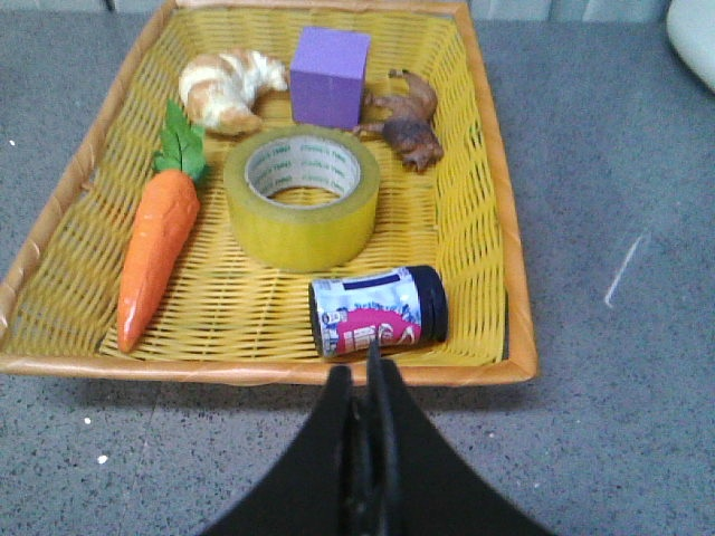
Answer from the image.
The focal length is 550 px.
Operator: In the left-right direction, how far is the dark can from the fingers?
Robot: right 2.0 cm
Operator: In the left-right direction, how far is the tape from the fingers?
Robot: left 4.6 cm
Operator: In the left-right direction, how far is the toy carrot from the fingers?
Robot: left 13.3 cm
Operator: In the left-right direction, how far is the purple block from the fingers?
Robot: left 2.6 cm
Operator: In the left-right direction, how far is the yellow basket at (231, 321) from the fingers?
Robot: left 8.5 cm
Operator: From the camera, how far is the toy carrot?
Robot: around 38.0 cm
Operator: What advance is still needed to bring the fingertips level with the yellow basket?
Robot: around 22.4 cm
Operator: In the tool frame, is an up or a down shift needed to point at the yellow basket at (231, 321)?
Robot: down
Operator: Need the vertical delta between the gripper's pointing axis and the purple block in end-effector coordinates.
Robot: up 5.9 cm
